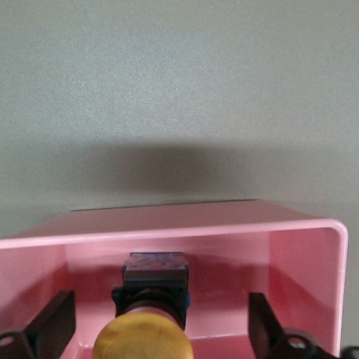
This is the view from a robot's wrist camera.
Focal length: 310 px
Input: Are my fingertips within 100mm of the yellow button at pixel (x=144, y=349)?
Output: yes
